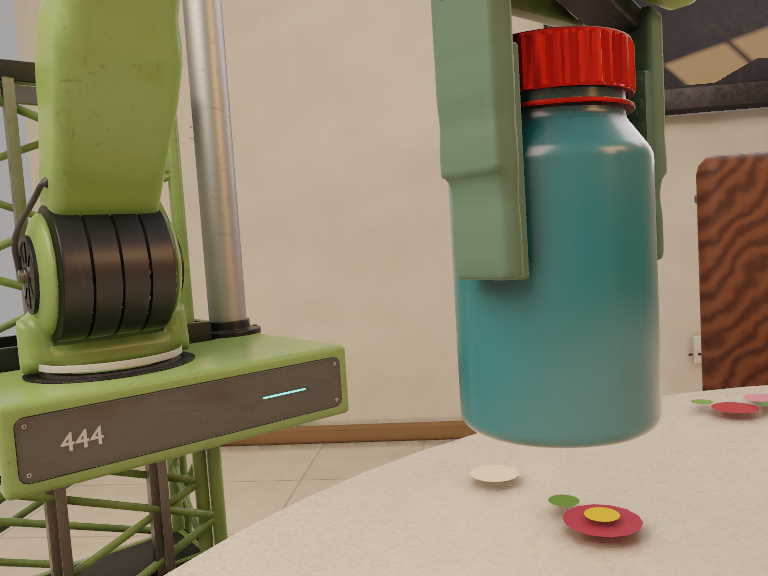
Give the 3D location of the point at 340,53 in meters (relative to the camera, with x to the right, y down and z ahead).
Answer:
(-0.205, -1.105, 3.071)

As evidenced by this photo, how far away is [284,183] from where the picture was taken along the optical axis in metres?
3.146

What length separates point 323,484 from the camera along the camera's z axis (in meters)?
2.661

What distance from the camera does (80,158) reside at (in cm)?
60.9

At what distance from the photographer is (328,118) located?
310.0cm

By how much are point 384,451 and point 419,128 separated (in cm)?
151.9

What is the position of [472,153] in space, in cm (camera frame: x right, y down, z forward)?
(2.6, -4.0, 19.2)

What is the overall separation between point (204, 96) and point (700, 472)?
0.733 metres

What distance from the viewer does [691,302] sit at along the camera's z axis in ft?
9.821

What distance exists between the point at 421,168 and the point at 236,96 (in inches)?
37.76

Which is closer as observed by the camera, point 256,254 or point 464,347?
point 464,347

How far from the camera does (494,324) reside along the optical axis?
210 mm

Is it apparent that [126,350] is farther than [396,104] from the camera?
No

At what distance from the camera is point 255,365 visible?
2.233ft

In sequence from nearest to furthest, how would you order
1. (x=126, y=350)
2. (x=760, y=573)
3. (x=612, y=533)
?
1. (x=760, y=573)
2. (x=612, y=533)
3. (x=126, y=350)

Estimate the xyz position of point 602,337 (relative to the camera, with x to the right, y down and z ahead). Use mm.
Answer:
(67, 15, 200)

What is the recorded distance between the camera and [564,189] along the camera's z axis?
0.644ft

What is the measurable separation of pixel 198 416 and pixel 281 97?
270.1cm

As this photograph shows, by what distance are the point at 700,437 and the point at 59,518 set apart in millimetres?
715

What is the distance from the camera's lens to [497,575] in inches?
16.58

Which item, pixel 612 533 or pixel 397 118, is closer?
pixel 612 533

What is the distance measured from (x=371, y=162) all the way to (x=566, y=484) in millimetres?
2653

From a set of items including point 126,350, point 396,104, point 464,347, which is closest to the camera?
point 464,347
